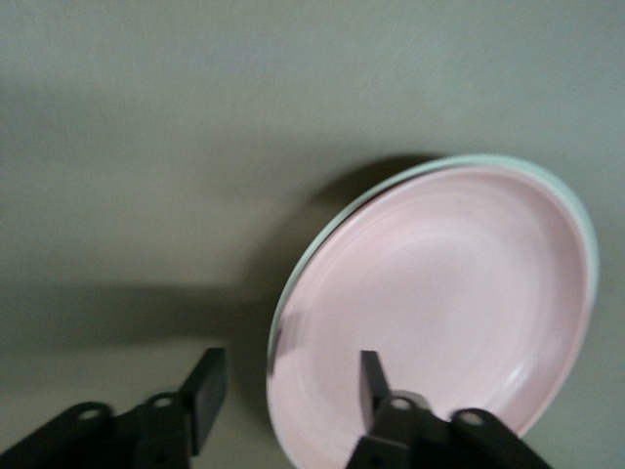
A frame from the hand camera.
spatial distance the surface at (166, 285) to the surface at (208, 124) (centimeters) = 8.0
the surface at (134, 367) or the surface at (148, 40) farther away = surface at (134, 367)
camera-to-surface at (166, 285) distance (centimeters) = 18.4
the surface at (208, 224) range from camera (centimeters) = 18.0
